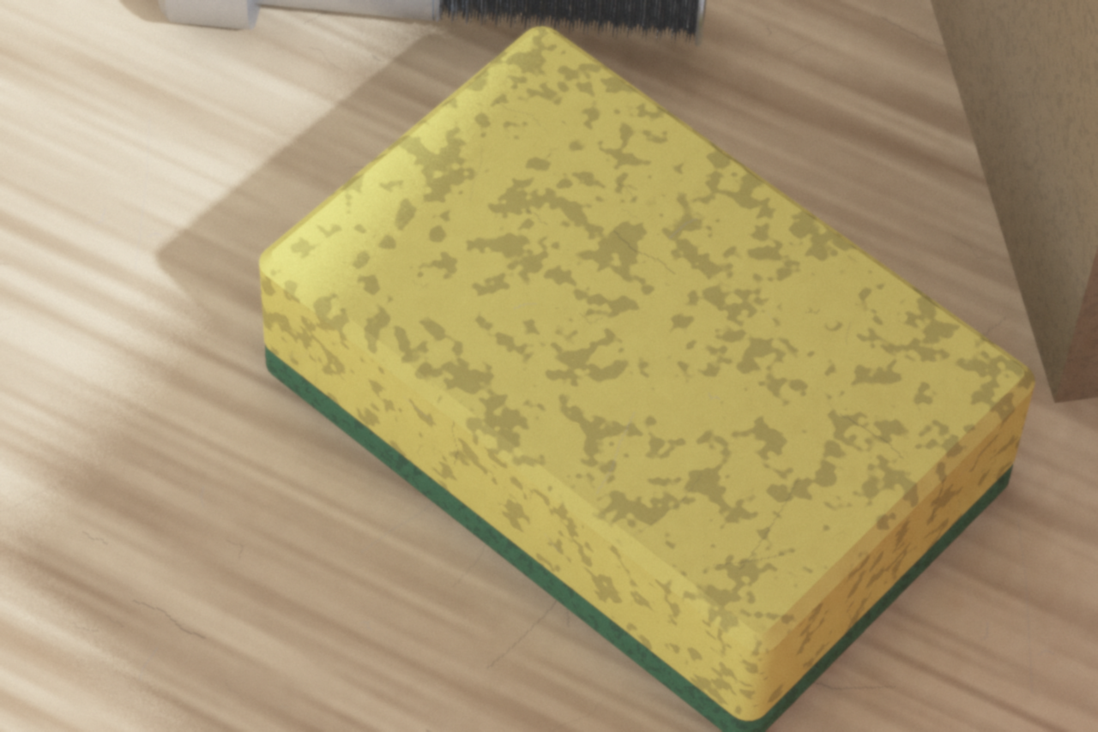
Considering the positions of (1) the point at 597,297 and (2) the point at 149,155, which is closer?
(1) the point at 597,297

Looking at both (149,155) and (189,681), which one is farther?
(149,155)

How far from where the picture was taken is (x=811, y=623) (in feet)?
1.687

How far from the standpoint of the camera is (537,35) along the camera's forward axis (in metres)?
0.568

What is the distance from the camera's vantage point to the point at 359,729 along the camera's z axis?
1.736ft

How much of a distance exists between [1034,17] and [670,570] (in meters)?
0.111

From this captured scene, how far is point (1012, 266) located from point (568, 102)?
0.270 ft

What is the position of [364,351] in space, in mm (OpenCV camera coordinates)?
(-28, -2, 533)

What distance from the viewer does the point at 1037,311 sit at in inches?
22.45

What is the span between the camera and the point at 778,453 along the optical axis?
0.523 m

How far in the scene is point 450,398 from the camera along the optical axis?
20.74 inches

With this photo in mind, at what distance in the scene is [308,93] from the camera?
0.599 metres

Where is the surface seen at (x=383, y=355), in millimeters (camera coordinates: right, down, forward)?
(-25, -2, 532)

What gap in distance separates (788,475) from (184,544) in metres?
0.098

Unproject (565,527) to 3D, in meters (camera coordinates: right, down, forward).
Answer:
(0.003, 0.024, 0.523)

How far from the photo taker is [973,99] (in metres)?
0.594

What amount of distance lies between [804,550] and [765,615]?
13 millimetres

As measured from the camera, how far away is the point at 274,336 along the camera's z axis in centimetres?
55.4

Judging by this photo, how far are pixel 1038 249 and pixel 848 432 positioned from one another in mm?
60

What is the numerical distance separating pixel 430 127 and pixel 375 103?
0.144ft
